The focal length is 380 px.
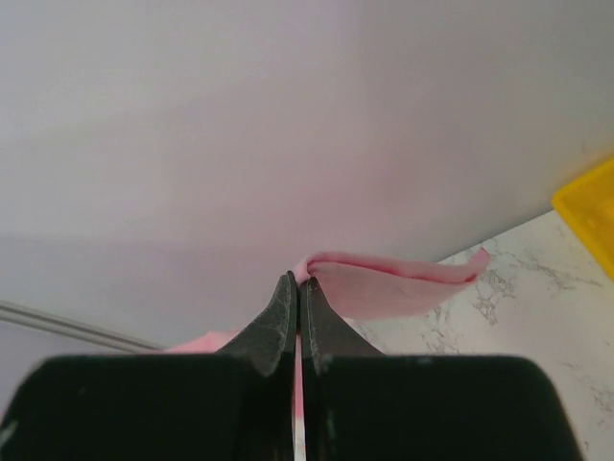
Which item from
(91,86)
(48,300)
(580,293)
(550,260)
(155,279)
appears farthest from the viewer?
(48,300)

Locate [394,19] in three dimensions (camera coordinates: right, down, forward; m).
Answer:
(0.085, -0.202, 0.355)

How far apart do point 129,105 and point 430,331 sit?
1.790 feet

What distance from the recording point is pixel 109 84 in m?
0.403

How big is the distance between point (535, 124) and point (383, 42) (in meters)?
0.225

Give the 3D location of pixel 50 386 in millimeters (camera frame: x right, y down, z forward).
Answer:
(-22, 14, 33)

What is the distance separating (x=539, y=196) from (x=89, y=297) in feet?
2.738

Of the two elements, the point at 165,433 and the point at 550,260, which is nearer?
the point at 165,433

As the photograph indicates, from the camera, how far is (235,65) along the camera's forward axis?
389 millimetres

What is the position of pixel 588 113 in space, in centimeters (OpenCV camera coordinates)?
(33.6, -13.9, 44.0)

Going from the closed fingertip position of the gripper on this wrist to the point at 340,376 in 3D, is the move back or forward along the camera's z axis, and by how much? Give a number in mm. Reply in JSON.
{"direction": "back", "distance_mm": 115}

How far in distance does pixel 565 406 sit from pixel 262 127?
49.5 cm

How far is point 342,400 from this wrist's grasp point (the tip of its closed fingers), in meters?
0.117

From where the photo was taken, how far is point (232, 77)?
39.9 centimetres

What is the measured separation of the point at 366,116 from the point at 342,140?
43mm

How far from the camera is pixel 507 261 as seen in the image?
573 mm

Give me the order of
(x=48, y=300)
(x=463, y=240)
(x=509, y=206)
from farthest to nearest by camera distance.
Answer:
(x=48, y=300) → (x=463, y=240) → (x=509, y=206)

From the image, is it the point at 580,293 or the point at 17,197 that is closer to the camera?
the point at 580,293

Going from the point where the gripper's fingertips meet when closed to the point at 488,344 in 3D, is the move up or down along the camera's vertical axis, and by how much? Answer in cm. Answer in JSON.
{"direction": "down", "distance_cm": 14.3}

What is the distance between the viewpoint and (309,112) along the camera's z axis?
43.4cm

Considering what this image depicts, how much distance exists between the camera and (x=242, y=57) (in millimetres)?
382

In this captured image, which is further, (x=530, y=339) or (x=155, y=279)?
(x=155, y=279)

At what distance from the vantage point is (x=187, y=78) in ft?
1.308

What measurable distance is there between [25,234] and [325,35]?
1.856ft

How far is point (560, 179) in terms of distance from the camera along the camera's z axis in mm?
522

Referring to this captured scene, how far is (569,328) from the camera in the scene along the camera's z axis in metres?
0.478

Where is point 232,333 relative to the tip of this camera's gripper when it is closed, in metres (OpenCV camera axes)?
(-0.172, 0.225, 0.749)
